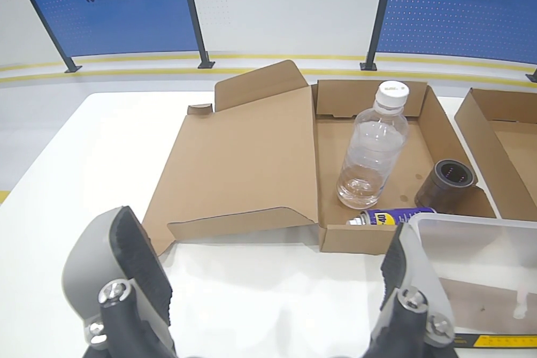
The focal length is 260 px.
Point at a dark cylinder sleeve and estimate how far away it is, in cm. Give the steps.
Position in the image: (451, 178)
Opposite edges: (428, 176), (460, 198)
Span in pixels = √((460 - 428)² + (198 - 176)²) = 39 px
Actual span ≈ 5.0 cm
Depth = focal length × actual span / span in pixels = 260 × 5.0 / 39 = 33.3 cm
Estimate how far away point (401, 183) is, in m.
0.41
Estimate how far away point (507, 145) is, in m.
0.45
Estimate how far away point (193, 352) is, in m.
0.30
